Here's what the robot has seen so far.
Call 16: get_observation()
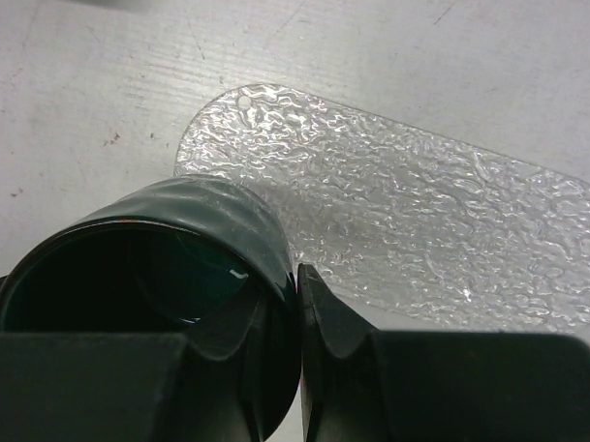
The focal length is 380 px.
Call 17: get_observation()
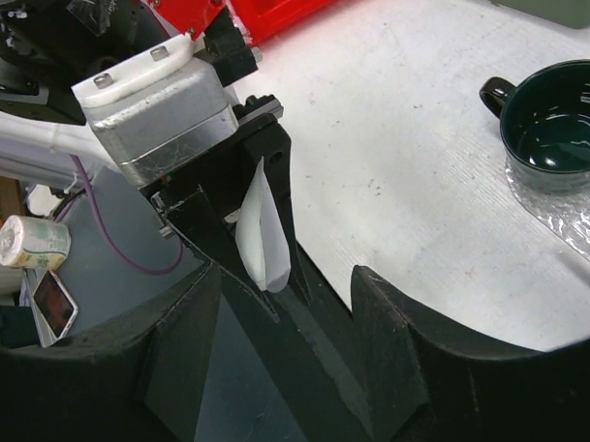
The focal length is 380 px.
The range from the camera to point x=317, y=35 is fifty-three centimetres.
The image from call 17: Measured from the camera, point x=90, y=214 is seventy-six centimetres away.
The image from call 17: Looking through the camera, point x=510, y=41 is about thirty-nine centimetres away.
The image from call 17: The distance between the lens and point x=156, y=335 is eight centimetres.
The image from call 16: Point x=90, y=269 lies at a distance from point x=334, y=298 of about ten centimetres.
